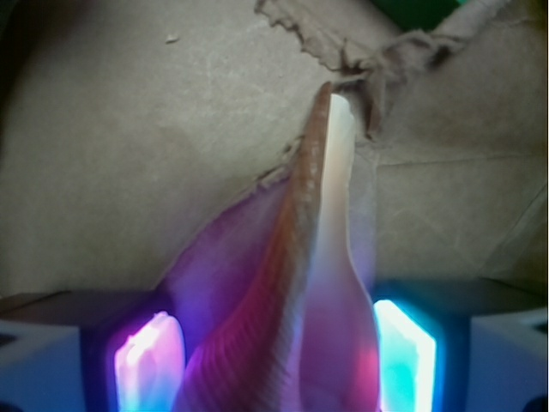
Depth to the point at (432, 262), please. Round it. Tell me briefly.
The camera is separated from the point at (432, 262) by 0.06 meters.

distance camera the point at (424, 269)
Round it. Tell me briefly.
Looking through the camera, the point at (424, 269) is about 0.06 meters away.

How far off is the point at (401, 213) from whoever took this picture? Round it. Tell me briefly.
In this image, the depth of the point at (401, 213) is roughly 0.06 meters.

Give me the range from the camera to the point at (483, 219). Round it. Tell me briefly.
Seen from the camera, the point at (483, 219) lies at a depth of 0.06 meters.

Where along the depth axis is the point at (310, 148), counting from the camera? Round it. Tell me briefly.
The point at (310, 148) sits 0.05 meters from the camera.

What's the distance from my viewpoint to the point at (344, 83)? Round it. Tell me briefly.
The point at (344, 83) sits 0.05 meters from the camera.

